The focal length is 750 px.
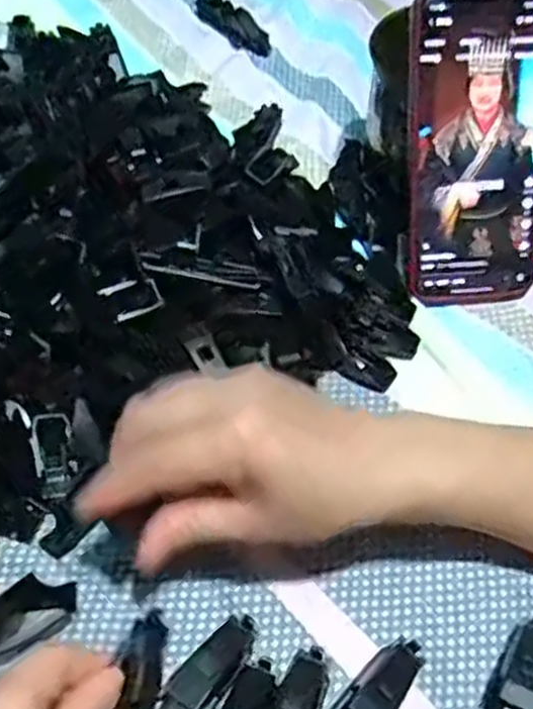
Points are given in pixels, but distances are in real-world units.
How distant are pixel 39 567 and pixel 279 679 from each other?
12.6cm

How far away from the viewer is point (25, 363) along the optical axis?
0.376 m

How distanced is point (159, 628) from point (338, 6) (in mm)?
492

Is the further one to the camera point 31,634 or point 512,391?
point 512,391

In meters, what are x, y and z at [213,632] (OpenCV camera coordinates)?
(-0.024, 0.126, 0.329)

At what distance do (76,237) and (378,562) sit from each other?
23.0 cm

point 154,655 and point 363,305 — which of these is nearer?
point 154,655

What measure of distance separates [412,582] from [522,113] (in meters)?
0.256

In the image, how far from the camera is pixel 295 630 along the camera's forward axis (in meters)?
0.329

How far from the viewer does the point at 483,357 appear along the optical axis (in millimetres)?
422

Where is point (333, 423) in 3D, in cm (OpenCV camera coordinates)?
(2.8, 2.9, 30.6)

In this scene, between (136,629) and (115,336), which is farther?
(115,336)

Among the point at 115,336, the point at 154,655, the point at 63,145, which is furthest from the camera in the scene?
the point at 63,145

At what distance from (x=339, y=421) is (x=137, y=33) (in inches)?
17.04

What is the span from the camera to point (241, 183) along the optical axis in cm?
45.4

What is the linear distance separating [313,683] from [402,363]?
7.18 inches

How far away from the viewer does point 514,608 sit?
13.02 inches

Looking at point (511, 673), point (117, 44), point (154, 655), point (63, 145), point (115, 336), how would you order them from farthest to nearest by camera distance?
point (117, 44) > point (63, 145) > point (115, 336) > point (154, 655) > point (511, 673)

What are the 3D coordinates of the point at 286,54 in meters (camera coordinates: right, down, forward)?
(0.017, -0.227, 0.598)

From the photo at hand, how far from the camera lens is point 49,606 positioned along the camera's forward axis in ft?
1.115

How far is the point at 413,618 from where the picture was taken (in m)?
0.330

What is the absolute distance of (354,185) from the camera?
487 millimetres

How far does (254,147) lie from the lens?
477 mm
